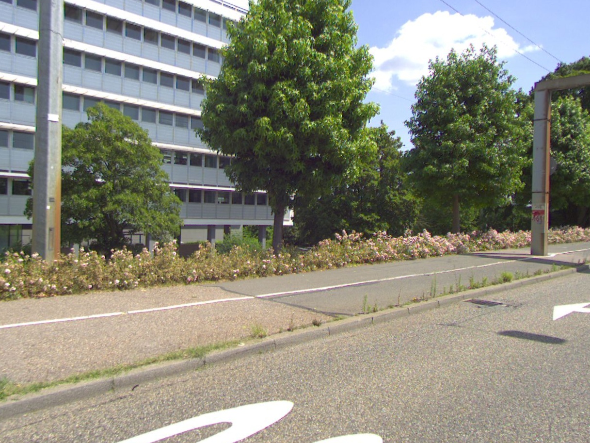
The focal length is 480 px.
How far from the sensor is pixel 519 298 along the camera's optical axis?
9551 millimetres

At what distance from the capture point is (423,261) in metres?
14.0

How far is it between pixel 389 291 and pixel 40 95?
7.12 meters

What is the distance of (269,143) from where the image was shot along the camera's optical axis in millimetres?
11524

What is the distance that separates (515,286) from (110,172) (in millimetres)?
17498

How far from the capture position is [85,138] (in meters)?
22.3

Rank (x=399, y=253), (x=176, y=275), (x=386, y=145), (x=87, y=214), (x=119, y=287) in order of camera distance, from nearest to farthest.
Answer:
(x=119, y=287) → (x=176, y=275) → (x=399, y=253) → (x=87, y=214) → (x=386, y=145)

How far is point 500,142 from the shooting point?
68.0 ft

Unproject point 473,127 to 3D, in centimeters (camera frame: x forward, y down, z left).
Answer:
(1975, -350, -678)

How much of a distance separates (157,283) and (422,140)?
48.5 feet

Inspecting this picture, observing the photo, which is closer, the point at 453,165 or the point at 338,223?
the point at 453,165

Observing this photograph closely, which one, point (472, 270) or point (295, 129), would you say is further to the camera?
point (472, 270)

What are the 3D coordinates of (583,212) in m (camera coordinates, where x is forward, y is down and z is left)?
(48.79, -0.85, -26.19)

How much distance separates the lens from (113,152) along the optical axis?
874 inches

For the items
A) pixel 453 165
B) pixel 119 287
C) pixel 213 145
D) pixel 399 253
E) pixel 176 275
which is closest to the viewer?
pixel 119 287

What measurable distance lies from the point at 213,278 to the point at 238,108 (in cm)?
395

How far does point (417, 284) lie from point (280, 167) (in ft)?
16.1

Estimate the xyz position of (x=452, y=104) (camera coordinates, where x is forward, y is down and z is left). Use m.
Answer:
(19.77, -4.41, -6.02)

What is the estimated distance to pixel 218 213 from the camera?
157ft

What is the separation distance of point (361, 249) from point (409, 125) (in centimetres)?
946

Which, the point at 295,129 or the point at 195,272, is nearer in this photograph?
the point at 195,272

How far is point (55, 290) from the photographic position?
24.0 ft

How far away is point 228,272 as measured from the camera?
9.83 m
